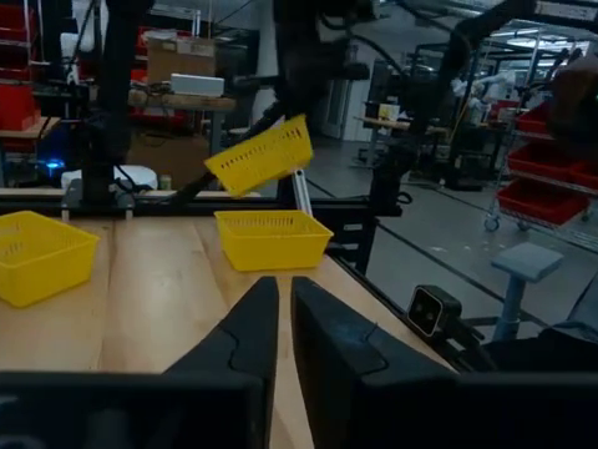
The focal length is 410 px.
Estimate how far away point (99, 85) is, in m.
0.662
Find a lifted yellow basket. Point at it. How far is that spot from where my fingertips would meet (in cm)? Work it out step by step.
Where the fingertips would meet: at (290, 298), depth ≈ 11.0 cm
Lifted yellow basket: at (261, 157), depth ≈ 60.9 cm
Forward = object depth − fingertip depth = 60.9 − 11.0 = 49.9 cm
Right of the fingertips ≈ 0.2 cm
Down from the fingertips ≈ -12.4 cm
Straight-line distance = √(forward² + right² + down²) = √(49.9² + 0.2² + (-12.4)²) = 51.4 cm
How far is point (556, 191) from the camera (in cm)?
275.9
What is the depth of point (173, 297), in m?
0.488
